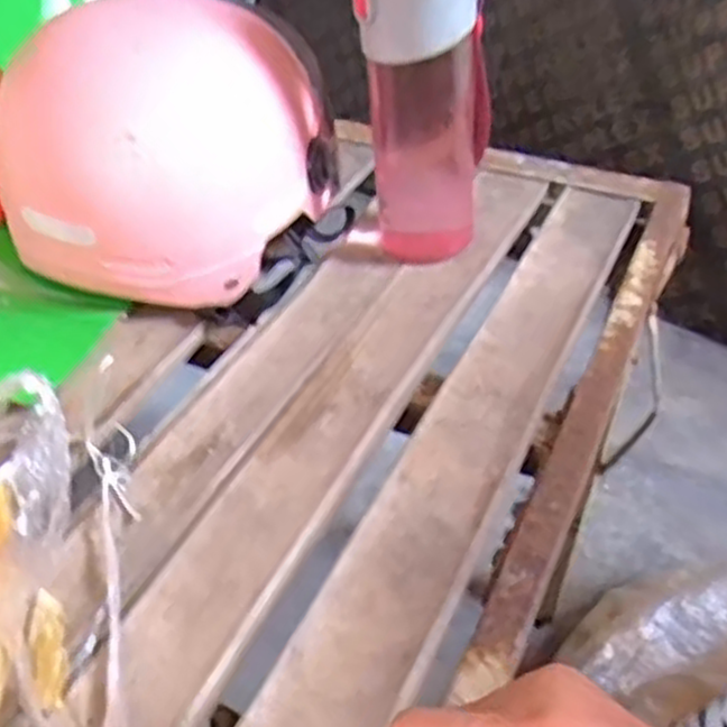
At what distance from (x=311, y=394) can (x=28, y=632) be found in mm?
201

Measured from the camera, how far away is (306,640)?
0.40 m

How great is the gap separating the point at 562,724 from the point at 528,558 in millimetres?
191

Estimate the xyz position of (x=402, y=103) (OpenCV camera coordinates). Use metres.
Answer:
(0.026, -0.171, 0.571)

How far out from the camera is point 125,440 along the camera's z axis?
0.48 metres

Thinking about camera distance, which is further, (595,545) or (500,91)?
(500,91)

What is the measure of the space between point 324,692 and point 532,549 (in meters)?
0.13

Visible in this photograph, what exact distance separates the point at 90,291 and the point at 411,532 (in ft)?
0.88

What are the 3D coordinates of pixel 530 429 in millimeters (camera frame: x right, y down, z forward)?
(94, 37, 499)

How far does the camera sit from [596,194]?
711 millimetres

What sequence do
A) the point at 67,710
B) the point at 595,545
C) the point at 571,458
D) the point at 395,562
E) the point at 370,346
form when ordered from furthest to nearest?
1. the point at 595,545
2. the point at 370,346
3. the point at 571,458
4. the point at 395,562
5. the point at 67,710

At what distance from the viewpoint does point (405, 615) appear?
16.27 inches

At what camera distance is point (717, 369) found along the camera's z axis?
1.23 metres

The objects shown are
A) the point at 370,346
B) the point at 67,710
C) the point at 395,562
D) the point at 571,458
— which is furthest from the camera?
the point at 370,346

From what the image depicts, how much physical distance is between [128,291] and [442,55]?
0.25 meters

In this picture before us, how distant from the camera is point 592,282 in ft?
2.01

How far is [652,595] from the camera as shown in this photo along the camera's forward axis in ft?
2.74

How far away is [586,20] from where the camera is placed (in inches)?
48.95

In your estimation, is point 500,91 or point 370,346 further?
point 500,91

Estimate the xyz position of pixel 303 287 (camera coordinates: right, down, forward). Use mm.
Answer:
(-42, -53, 605)

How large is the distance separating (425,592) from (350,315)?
0.713 ft

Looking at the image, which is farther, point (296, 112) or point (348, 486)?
point (296, 112)

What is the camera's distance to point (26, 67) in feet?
1.77
